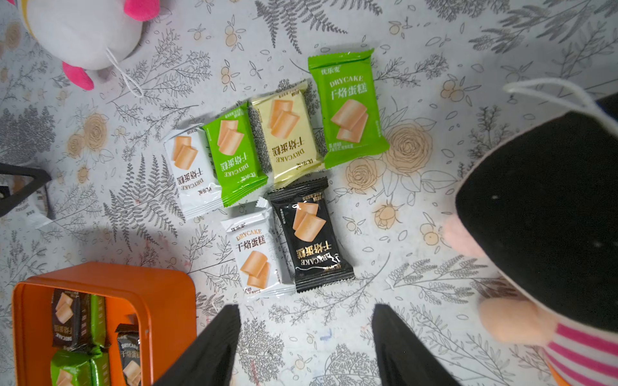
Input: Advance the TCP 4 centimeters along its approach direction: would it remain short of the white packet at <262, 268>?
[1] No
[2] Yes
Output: 2
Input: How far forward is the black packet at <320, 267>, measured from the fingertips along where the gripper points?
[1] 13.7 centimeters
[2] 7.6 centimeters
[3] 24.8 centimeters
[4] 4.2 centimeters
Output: 2
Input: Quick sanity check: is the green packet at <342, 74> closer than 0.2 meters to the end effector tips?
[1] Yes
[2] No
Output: 1
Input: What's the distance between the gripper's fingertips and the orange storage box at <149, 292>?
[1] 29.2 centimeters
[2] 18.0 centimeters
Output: 2
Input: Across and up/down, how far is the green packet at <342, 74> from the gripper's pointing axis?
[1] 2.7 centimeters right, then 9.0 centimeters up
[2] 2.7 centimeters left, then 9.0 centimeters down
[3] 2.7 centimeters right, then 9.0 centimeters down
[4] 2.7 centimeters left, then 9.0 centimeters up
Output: 1
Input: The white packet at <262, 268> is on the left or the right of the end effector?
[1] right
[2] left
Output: 2
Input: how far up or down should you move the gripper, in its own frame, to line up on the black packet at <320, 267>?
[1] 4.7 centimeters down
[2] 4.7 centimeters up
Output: 1
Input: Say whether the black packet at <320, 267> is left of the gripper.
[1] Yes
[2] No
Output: 2
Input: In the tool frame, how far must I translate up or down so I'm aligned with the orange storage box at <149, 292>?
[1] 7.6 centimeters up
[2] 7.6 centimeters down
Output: 2
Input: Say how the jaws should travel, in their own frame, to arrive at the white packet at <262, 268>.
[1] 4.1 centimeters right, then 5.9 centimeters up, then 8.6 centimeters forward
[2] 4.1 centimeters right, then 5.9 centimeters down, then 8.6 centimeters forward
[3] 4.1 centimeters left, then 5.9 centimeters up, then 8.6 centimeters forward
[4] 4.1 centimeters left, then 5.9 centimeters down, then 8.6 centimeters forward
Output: 4
